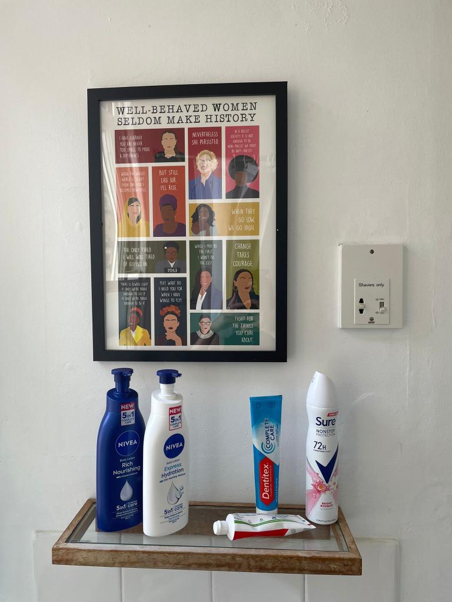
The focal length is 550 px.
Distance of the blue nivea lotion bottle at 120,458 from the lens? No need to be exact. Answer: 73 cm
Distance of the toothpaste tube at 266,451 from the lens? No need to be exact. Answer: 75 cm
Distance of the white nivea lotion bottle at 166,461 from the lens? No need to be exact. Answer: 71 cm
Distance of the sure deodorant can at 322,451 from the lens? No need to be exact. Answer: 74 cm
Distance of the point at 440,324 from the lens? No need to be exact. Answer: 79 cm
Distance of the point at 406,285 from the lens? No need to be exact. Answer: 79 cm
